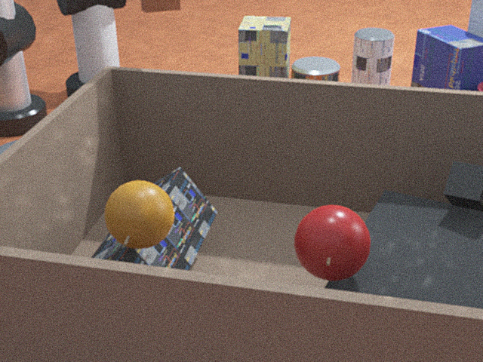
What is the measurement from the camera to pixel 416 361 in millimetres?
452

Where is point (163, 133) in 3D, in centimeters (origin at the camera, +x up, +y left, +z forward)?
(6.0, 10.0, 86.5)

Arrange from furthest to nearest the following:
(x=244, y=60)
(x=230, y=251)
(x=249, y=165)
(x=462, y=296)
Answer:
1. (x=244, y=60)
2. (x=249, y=165)
3. (x=230, y=251)
4. (x=462, y=296)

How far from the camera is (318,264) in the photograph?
597 millimetres

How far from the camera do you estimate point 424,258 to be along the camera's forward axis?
2.156ft

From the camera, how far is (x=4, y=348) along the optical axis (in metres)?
0.539

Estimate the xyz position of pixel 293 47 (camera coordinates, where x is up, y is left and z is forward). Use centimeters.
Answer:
(28.5, -11.0, 144.7)

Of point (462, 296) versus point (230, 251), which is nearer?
point (462, 296)

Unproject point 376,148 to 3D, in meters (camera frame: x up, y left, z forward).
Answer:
(0.038, -0.161, 0.809)

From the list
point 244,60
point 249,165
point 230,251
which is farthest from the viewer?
point 244,60

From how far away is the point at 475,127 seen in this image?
0.769m

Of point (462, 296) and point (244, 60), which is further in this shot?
point (244, 60)

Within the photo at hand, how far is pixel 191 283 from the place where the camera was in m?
0.464

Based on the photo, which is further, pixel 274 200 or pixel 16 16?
pixel 16 16

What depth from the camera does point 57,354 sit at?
0.528m

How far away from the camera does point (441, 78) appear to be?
96.9 cm

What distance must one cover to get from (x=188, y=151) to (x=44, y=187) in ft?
0.721

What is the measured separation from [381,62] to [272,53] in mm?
243

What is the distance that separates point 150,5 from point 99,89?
119mm

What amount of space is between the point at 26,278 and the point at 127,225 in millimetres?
113

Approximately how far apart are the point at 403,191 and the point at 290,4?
1.054m

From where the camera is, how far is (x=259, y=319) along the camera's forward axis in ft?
1.526

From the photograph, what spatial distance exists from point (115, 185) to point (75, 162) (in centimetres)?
12.5
